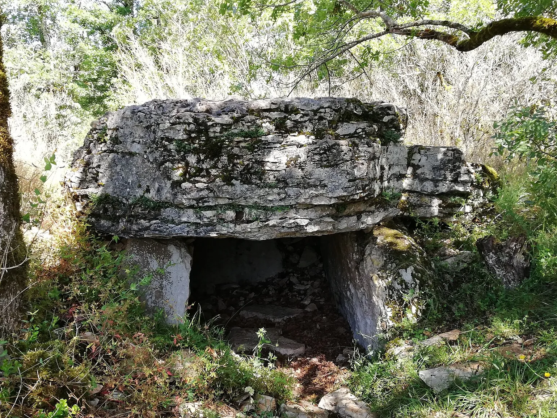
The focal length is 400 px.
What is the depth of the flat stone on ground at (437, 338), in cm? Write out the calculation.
Edges: (419, 344), (460, 331)
Actual size ≈ 41.7 cm
Apparent size = √((460 − 419)² + (344 − 331)²) = 43 px
Depth = focal length × actual size / apparent size = 400 × 41.7 / 43 = 387.9 cm
